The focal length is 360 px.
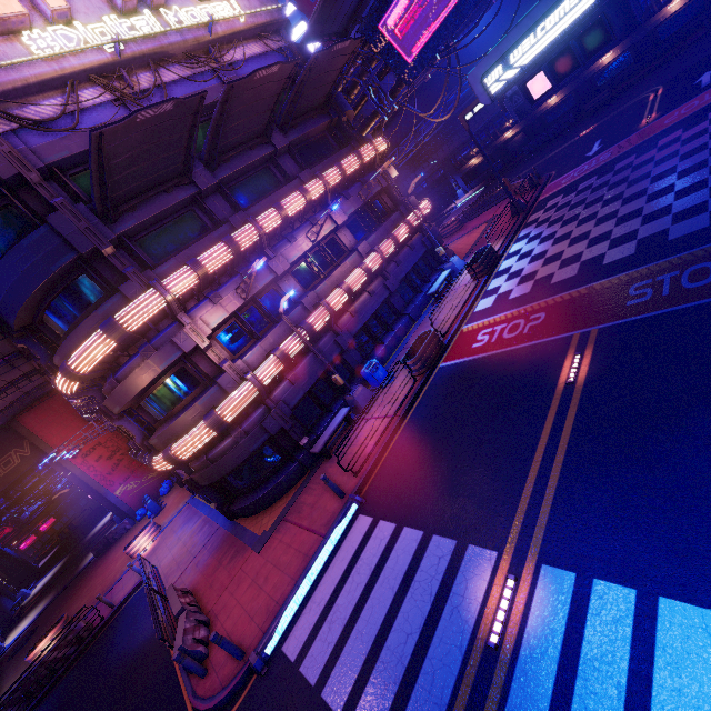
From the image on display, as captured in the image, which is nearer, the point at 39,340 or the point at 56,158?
the point at 56,158

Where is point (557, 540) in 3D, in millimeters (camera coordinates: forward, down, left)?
(6504, 3384, -3689)

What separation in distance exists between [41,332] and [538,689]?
1808cm

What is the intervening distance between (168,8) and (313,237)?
10.8m

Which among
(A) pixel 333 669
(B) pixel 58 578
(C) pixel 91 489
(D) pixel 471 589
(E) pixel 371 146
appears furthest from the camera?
(B) pixel 58 578

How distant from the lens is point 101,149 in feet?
33.5

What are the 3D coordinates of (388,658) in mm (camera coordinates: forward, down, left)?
(6949, 5918, -641)

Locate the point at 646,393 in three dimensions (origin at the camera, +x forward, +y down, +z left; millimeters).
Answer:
(7551, 814, -6170)

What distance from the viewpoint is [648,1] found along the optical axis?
30.0m

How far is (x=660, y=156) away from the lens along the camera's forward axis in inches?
635

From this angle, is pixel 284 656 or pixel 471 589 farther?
pixel 284 656

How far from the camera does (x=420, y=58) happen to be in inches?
854

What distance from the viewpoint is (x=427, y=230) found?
21719 millimetres

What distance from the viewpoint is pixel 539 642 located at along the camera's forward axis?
5527mm

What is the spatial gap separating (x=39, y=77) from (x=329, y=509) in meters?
17.4

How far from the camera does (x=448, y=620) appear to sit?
6727 mm

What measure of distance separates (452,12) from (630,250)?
57.1 feet

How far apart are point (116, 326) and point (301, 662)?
1130cm

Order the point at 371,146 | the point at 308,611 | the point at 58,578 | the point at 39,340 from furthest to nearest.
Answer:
1. the point at 58,578
2. the point at 371,146
3. the point at 39,340
4. the point at 308,611

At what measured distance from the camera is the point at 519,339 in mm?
12445

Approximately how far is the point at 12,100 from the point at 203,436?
12897mm

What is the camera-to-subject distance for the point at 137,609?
55.6 ft

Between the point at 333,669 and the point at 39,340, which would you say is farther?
the point at 39,340
